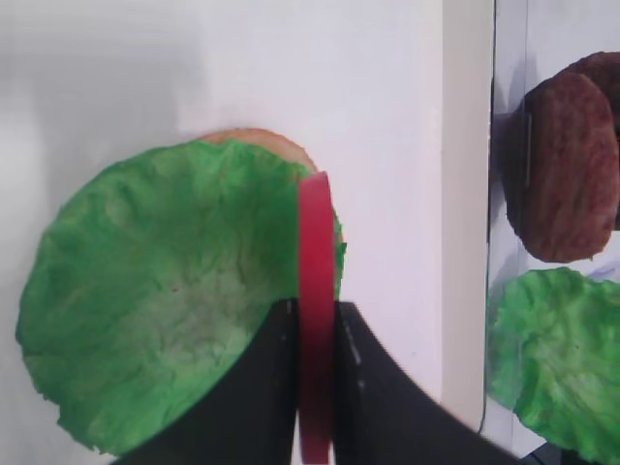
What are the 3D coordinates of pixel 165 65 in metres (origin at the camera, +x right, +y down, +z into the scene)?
(-0.052, -0.052, 0.172)

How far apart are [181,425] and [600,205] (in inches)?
7.47

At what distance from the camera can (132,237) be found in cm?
15.7

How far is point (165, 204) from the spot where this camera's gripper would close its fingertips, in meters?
0.07

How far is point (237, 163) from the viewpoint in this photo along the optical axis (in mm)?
171

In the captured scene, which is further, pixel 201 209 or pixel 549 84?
pixel 549 84

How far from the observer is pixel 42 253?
5.74 inches

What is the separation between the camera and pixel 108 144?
0.548 ft

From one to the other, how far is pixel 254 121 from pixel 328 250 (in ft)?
0.34

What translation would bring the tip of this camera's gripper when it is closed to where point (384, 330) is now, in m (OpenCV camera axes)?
(0.037, 0.034, 0.124)

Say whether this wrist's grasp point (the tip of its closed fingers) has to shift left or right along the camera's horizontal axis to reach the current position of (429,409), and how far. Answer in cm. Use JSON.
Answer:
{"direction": "right", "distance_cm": 1.7}

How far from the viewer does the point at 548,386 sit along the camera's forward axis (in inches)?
11.14

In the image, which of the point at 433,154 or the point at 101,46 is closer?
the point at 101,46

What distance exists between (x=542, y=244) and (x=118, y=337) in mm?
187

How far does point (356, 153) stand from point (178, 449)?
0.562 feet

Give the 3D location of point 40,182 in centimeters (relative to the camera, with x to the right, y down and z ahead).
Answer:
(-9.0, -0.9, 15.9)

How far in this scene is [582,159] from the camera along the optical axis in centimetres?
19.7

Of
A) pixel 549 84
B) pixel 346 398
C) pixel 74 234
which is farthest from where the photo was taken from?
pixel 549 84

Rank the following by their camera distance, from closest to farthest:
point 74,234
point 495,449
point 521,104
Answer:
point 495,449
point 74,234
point 521,104

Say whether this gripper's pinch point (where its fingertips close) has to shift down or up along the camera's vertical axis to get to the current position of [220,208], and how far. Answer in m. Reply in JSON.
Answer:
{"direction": "up", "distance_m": 0.029}

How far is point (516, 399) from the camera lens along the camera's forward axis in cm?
29.8

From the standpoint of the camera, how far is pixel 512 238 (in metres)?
0.28

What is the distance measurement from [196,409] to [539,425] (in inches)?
11.38

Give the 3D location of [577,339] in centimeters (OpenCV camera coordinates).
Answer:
(14.8, 7.1, 26.5)

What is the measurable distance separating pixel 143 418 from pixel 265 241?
76 mm

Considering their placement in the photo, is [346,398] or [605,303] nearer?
[346,398]

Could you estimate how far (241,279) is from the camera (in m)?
0.18
